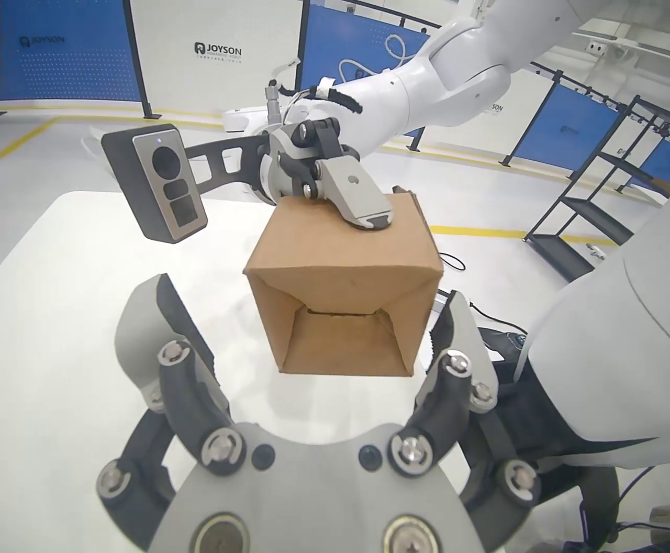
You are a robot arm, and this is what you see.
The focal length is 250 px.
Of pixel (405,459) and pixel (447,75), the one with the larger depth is pixel (447,75).
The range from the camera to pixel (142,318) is 84 mm.
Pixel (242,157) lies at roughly 213 mm from the camera.
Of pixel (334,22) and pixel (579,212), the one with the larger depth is pixel (334,22).
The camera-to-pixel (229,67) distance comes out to 2175 mm.
